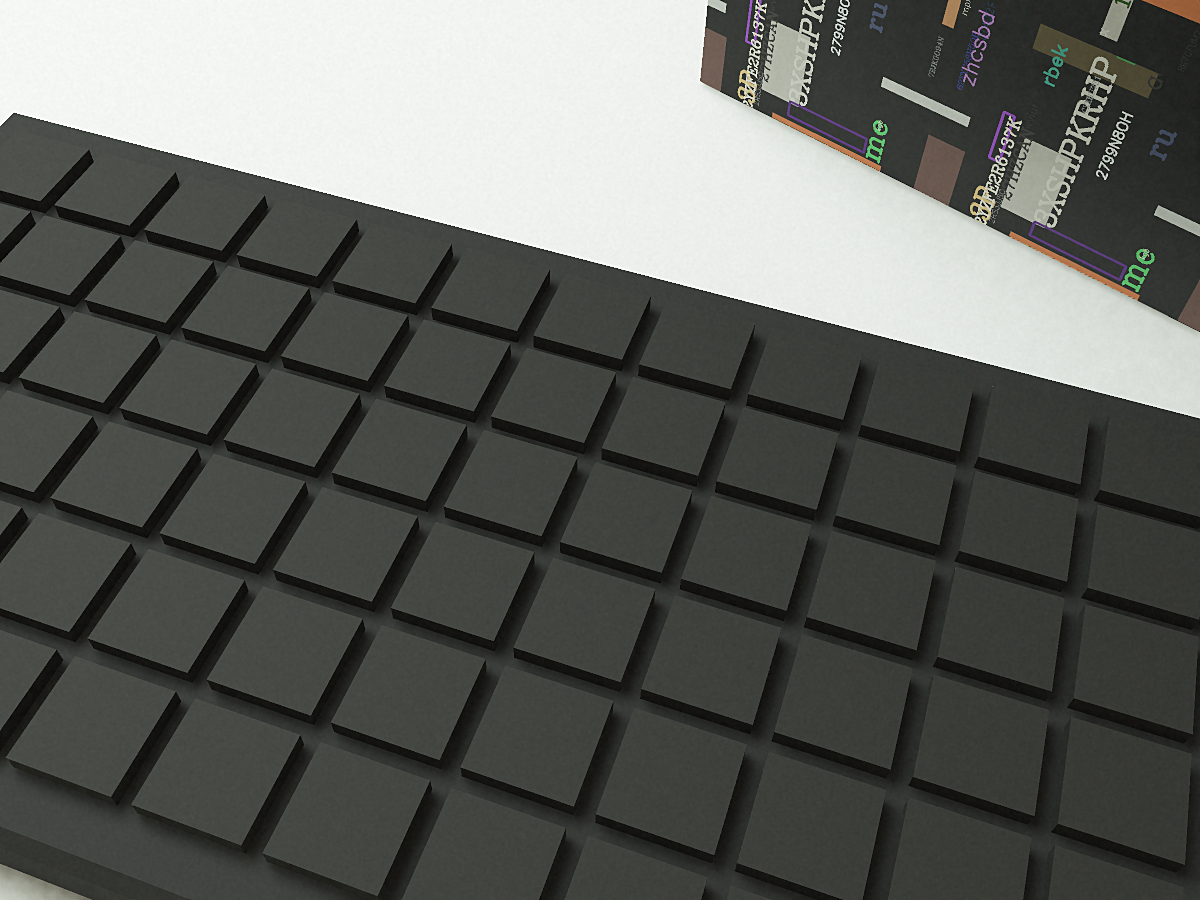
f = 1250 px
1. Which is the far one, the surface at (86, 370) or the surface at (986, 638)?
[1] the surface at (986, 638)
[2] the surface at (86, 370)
[2] the surface at (86, 370)
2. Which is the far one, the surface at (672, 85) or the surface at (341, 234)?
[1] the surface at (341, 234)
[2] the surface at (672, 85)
[2] the surface at (672, 85)
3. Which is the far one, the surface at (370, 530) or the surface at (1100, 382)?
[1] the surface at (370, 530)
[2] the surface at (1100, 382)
[2] the surface at (1100, 382)
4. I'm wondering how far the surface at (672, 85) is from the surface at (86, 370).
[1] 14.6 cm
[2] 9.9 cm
[1] 14.6 cm
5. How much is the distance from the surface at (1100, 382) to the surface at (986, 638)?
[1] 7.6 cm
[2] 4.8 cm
[1] 7.6 cm
